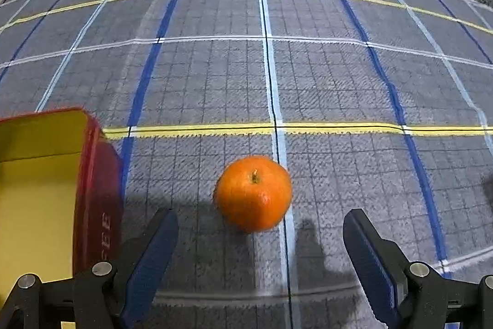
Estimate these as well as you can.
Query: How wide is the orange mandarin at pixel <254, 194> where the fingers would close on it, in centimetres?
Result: About 3.9 centimetres.
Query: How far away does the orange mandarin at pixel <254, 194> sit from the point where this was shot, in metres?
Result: About 0.136 metres.
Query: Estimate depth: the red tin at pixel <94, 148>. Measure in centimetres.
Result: About 13.0 centimetres.
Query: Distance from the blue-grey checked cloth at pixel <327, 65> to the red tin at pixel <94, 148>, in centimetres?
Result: About 19.5 centimetres.
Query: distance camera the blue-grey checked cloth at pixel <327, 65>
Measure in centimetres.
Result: About 23.8 centimetres.
